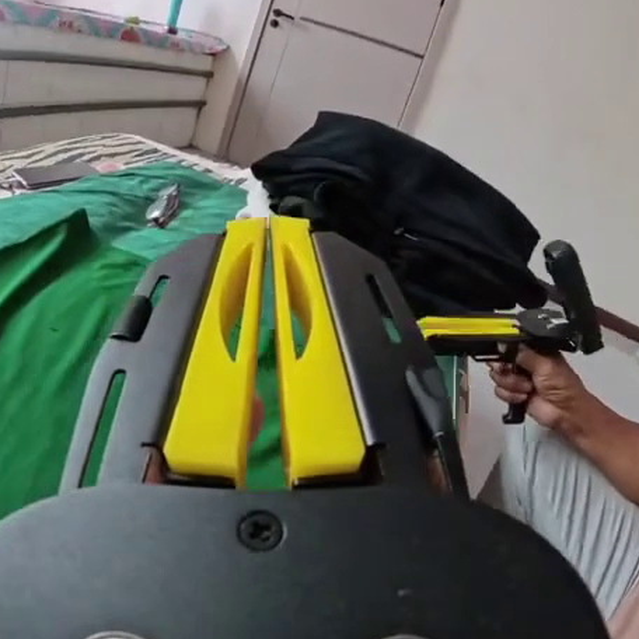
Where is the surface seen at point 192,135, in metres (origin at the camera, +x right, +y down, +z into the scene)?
(-0.859, -1.234, 2.382)

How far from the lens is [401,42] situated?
1863 millimetres

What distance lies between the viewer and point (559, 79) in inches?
67.56

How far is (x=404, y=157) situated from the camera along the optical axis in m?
0.73

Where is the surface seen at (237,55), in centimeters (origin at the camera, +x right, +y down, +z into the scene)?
(-49.6, -164.6, 206.9)

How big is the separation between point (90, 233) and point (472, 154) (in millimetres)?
2090

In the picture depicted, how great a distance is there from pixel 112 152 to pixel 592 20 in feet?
8.28

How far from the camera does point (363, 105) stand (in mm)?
2092

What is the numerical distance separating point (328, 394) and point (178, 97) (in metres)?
2.50

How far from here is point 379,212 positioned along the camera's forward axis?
643 mm

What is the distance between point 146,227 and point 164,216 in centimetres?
6.4

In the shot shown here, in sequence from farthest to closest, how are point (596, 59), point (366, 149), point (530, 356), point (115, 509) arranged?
1. point (596, 59)
2. point (366, 149)
3. point (530, 356)
4. point (115, 509)

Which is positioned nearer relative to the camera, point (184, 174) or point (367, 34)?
point (184, 174)

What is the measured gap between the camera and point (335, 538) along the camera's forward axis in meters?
0.05

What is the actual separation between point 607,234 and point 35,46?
310.1cm

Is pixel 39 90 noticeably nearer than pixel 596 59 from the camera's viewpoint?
Yes

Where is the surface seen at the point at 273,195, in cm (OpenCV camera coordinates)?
(-7.7, -21.2, 65.2)

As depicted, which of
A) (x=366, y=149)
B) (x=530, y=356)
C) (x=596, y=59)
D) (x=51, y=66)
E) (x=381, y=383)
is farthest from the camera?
(x=596, y=59)

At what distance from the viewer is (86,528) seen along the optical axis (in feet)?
0.16

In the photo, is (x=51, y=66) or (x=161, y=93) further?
(x=161, y=93)

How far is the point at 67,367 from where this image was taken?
0.38m

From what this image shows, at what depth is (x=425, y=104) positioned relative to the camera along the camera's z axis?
1.97m

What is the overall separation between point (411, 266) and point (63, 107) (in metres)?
1.65
